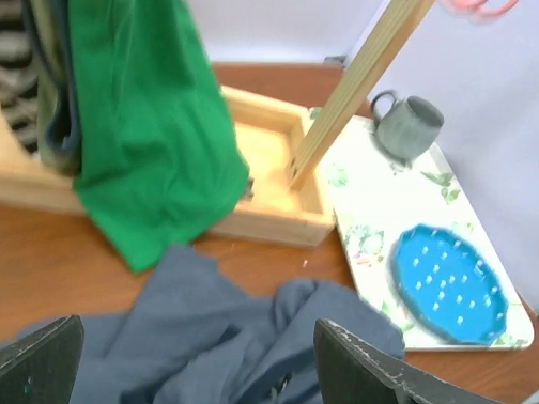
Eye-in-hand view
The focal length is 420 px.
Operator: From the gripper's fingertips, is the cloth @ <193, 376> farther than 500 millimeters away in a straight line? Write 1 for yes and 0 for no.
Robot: 0
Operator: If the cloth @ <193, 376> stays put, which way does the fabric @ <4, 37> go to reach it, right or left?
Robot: right
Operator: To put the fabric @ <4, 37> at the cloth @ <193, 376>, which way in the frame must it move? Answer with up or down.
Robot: down
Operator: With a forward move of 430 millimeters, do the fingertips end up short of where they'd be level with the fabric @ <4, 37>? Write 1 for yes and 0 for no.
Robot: 0
